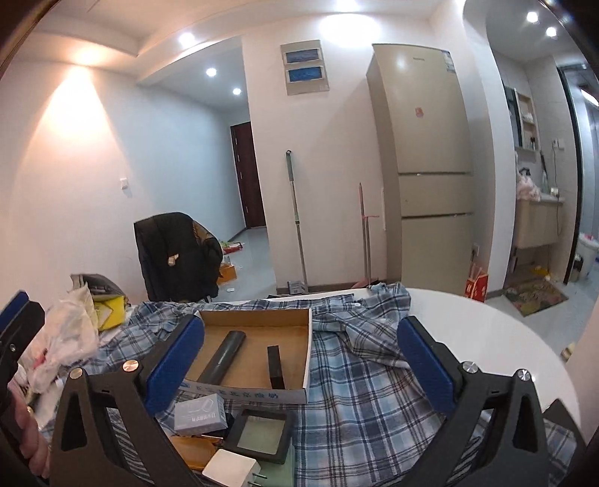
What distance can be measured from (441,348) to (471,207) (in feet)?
4.83

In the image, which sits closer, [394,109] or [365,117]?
[394,109]

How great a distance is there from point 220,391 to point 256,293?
1.87 m

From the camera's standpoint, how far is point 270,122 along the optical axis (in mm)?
1562

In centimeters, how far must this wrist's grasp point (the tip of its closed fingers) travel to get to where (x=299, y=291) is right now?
182.9

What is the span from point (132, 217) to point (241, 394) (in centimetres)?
215.4

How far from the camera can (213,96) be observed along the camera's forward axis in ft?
9.35

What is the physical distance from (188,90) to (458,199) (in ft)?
10.90

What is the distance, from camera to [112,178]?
1453 mm

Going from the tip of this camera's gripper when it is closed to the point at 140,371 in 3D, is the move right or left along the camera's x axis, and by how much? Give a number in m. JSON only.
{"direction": "left", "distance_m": 0.058}

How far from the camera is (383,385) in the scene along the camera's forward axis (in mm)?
267

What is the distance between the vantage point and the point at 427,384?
0.07 meters

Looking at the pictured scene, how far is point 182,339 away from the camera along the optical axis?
85 millimetres

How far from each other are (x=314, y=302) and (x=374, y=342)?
0.21m

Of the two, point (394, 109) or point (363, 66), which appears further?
point (363, 66)

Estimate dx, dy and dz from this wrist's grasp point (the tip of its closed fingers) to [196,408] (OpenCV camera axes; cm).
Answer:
(-12.4, 15.4, 8.0)

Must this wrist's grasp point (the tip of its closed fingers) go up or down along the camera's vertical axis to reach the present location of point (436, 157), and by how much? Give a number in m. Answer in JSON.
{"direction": "up", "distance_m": 0.556}

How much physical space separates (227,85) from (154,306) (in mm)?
3257

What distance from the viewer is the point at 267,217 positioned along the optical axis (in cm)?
180.6

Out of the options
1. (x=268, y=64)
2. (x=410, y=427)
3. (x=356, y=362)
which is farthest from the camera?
(x=268, y=64)

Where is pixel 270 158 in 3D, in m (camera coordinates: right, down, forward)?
(-0.211, -0.701, 1.655)

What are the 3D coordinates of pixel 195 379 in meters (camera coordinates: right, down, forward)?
(-0.169, 0.212, 0.308)

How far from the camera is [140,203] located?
1.85 m

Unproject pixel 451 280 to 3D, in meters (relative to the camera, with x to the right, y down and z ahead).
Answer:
(1.022, 0.200, 1.287)

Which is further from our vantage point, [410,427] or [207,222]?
[207,222]

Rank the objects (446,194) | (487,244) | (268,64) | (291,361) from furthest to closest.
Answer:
(268,64) → (487,244) → (446,194) → (291,361)

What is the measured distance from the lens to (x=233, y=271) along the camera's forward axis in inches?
95.33
